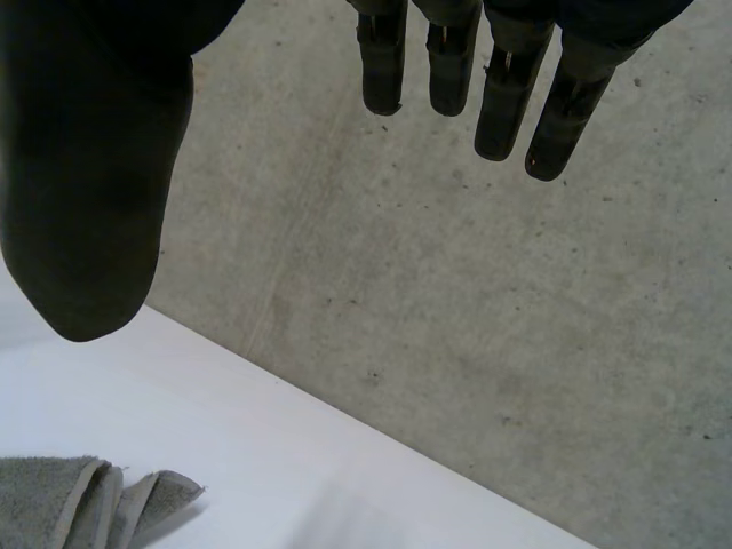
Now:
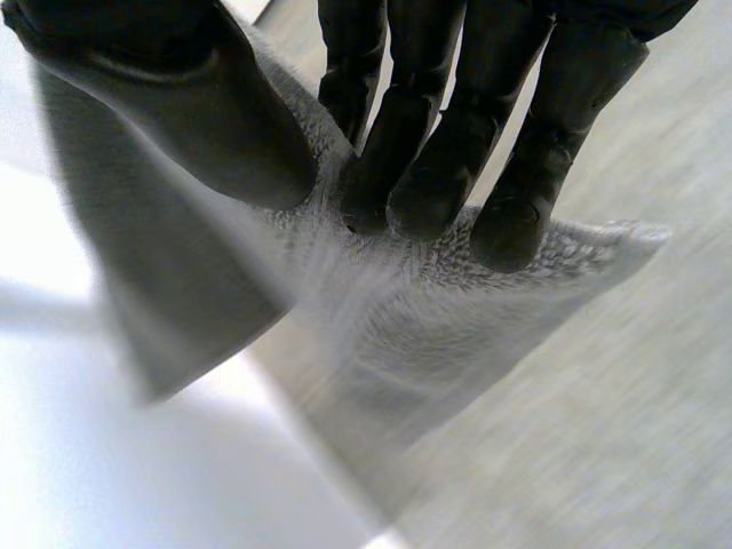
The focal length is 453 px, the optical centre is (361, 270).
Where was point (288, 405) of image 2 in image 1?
[236, 355]
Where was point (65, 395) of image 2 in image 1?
[31, 415]
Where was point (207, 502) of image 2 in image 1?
[198, 450]
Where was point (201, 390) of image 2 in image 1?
[153, 369]
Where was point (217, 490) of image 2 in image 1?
[202, 439]
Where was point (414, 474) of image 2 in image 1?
[360, 369]
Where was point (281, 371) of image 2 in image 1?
[219, 329]
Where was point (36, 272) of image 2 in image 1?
out of view
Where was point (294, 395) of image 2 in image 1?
[238, 345]
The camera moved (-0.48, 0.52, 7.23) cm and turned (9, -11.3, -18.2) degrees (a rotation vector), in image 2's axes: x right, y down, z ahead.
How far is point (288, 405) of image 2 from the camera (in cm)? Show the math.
Match in image 1: (236, 355)
Lens distortion: small
With the camera's turn undone = (236, 355) rotated by (-9, 11.3, 18.2) degrees = (293, 396)
Disparity in y = 396 - 405 = -9 px, too small to triangulate
Depth: about 68.1 cm
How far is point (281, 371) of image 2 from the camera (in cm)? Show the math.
Match in image 1: (219, 329)
Lens distortion: small
With the camera's turn undone = (219, 329) rotated by (-9, 11.3, 18.2) degrees = (287, 365)
Disparity in x = 287 - 281 = 6 px, too small to triangulate
Depth: about 70.4 cm
